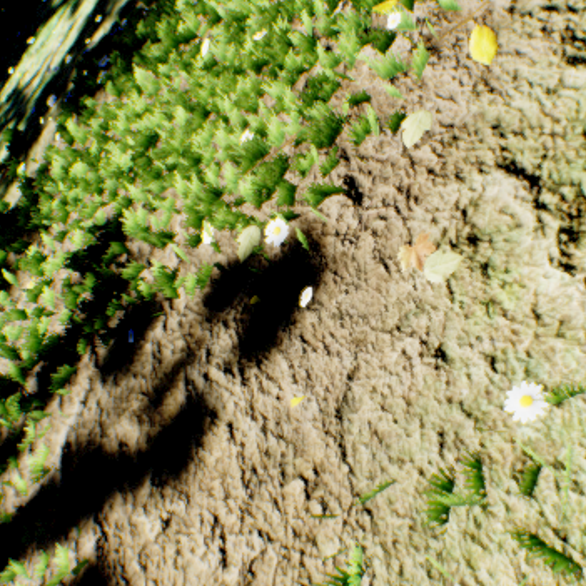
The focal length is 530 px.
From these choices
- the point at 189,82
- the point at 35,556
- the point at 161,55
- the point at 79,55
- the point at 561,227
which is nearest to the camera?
the point at 561,227

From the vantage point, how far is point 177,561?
5.33 ft

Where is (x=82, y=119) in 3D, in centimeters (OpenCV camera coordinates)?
(-121, -102, 333)

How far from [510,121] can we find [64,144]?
3.18 metres

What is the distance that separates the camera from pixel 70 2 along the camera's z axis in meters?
5.35

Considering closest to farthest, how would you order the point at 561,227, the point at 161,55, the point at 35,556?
the point at 561,227 → the point at 35,556 → the point at 161,55

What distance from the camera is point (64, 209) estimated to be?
3124 mm

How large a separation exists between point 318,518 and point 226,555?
36 cm

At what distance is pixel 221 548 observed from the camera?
1521mm

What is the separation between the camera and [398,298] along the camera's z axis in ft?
4.30

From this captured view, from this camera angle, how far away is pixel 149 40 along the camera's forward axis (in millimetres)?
3071

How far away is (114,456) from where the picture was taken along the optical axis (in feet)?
6.79

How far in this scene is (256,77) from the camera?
7.36 ft

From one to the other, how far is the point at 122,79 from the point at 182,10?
1.71 feet

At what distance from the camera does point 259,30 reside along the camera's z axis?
226 cm

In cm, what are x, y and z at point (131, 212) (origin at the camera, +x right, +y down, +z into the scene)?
(-75, -38, 264)

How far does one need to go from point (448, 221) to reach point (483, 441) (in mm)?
527

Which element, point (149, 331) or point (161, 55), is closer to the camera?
point (149, 331)

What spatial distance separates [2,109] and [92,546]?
501 centimetres

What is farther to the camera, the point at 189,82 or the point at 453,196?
the point at 189,82

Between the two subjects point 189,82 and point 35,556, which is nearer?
point 35,556

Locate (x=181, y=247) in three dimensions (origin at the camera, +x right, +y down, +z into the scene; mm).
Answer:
(-435, -180, 2218)

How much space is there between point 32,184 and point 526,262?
3500 millimetres
